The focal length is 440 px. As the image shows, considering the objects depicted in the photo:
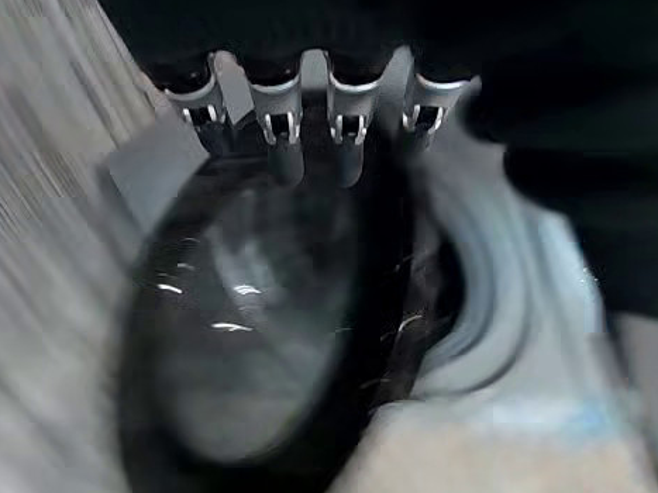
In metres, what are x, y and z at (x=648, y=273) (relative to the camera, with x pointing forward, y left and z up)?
(0.136, -0.097, -0.008)

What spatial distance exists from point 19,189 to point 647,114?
771 millimetres

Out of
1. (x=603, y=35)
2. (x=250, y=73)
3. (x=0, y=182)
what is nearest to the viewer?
(x=603, y=35)

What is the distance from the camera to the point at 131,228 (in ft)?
2.551

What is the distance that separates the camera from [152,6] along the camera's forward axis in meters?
0.067

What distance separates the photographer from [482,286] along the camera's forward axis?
1.706ft

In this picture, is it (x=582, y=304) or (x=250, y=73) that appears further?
(x=582, y=304)

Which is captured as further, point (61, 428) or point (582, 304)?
point (61, 428)

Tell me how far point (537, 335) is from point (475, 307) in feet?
0.239

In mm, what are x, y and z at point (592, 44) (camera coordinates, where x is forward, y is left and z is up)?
(65, -38, 29)

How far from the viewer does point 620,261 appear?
139 millimetres

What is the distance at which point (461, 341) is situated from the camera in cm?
57.0

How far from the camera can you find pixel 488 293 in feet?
1.705

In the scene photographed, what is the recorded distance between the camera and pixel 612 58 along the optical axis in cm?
6.8

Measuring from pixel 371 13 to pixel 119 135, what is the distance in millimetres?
793

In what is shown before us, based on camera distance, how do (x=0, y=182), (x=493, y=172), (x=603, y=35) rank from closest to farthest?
1. (x=603, y=35)
2. (x=493, y=172)
3. (x=0, y=182)

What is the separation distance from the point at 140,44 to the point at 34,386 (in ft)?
2.465

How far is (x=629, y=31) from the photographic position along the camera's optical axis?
0.058 meters

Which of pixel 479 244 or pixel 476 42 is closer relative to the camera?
pixel 476 42

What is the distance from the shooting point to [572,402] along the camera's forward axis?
1.741 feet

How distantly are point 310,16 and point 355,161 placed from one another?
85 mm

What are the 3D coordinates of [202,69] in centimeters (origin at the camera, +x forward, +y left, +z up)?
(10.6, 3.1, 4.3)

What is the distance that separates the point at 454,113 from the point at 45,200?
23.99 inches
